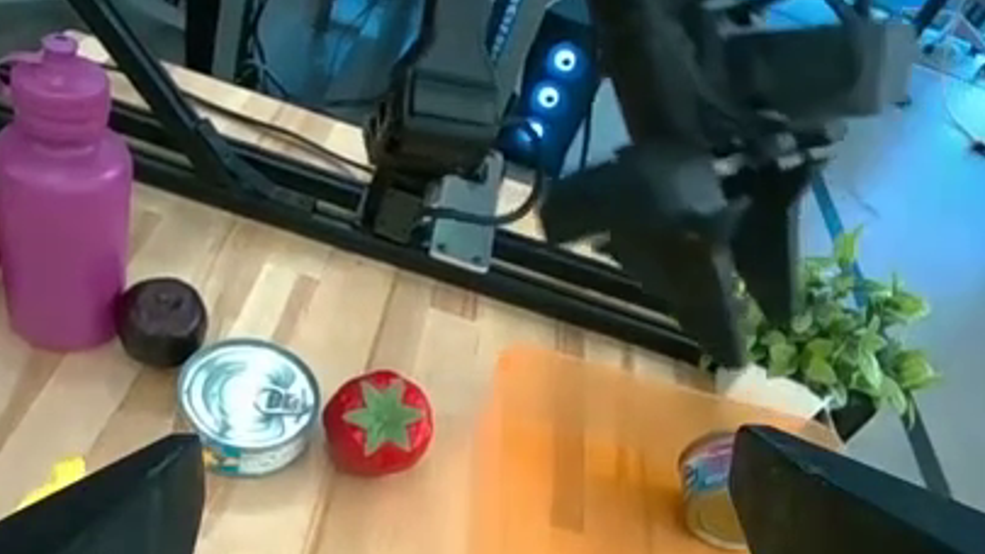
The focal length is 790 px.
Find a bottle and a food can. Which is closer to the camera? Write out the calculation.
Bottle: pixel (62, 161), depth ≈ 41.5 cm
Food can: pixel (246, 382), depth ≈ 48.3 cm
Comparison: 41.5 < 48.3
Closer to the camera: bottle
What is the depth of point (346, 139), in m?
0.753
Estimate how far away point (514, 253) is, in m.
0.679
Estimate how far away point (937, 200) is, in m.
3.259
